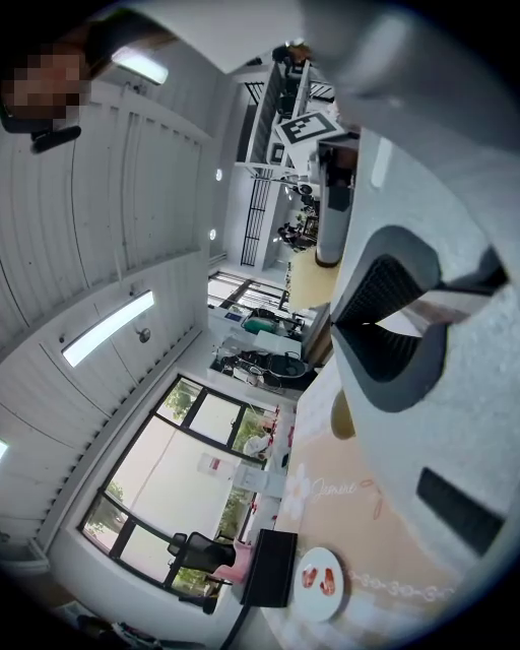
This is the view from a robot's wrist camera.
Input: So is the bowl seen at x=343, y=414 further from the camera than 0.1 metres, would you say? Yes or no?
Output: yes
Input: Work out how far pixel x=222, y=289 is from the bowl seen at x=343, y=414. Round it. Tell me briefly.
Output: Straight-line distance, pixel x=222, y=289 to the bowl seen at x=343, y=414: 5.0 metres.
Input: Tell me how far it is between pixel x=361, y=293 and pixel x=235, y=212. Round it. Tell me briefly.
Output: The estimated distance from pixel x=235, y=212 to pixel x=361, y=293 is 5.2 metres.
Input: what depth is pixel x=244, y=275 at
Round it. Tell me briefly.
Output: The distance from the camera to pixel x=244, y=275 is 4.9 metres.
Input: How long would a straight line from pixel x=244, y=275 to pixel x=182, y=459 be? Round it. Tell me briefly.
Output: The estimated distance from pixel x=182, y=459 to pixel x=244, y=275 is 4.9 metres.
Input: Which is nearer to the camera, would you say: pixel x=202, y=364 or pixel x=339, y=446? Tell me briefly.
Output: Comparing pixel x=202, y=364 with pixel x=339, y=446, the nearer to the camera is pixel x=339, y=446.
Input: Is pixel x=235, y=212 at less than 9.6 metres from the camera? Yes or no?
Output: yes
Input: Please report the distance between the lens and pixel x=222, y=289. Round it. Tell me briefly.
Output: The estimated depth of pixel x=222, y=289 from the camera is 4.9 metres.
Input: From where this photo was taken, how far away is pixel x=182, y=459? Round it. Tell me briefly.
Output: Along the camera's viewing axis, pixel x=182, y=459 is 1.9 metres out.
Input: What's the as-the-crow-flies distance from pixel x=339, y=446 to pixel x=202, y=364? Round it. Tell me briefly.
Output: As the crow flies, pixel x=339, y=446 to pixel x=202, y=364 is 3.3 metres.
